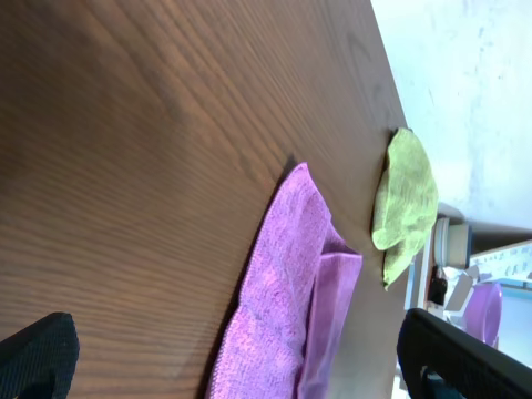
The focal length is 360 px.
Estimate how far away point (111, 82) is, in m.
0.175
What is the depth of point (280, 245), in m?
0.319
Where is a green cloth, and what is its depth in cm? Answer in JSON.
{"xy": [407, 194], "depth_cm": 62.4}
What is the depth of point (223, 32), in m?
0.241
